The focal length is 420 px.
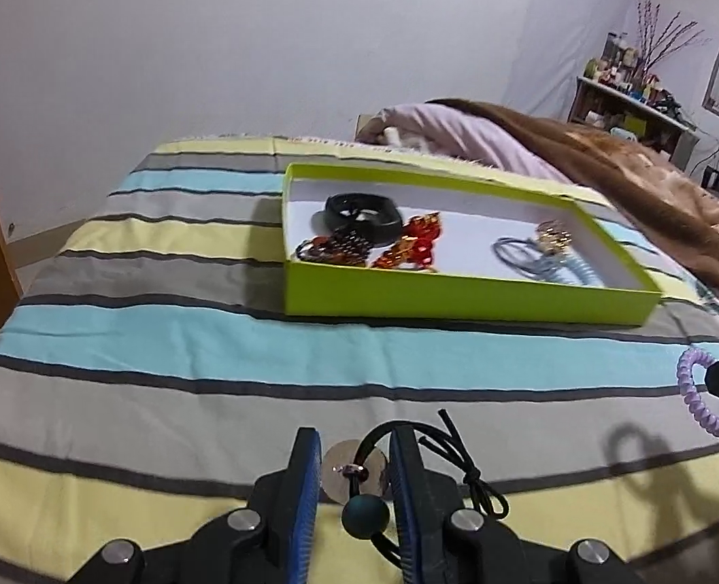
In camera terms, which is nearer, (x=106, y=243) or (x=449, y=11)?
(x=106, y=243)

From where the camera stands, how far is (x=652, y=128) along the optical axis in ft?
6.097

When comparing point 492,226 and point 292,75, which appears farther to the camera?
point 292,75

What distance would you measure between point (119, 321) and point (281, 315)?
3.52 inches

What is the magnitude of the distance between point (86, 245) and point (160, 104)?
1.010 metres

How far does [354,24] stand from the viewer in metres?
1.186

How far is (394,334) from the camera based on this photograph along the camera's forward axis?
8.78 inches

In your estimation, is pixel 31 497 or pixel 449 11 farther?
pixel 449 11

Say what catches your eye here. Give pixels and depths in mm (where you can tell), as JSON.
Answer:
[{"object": "matt black cord necklace", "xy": [366, 517]}, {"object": "green box", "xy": [427, 300], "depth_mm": 226}, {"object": "black band", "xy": [359, 215]}]

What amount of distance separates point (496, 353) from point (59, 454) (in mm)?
225

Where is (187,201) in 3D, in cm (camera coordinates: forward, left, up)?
(31.0, 13.7, 7.5)

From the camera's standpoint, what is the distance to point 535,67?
1.744 meters

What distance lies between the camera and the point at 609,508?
15.1cm

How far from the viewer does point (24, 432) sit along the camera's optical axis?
0.133m

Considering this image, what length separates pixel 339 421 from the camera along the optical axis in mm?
174

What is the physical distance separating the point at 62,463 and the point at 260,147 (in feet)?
1.226

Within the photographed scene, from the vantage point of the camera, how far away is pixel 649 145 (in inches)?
75.36

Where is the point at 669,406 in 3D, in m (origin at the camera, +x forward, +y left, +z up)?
(0.210, -0.203, -0.069)
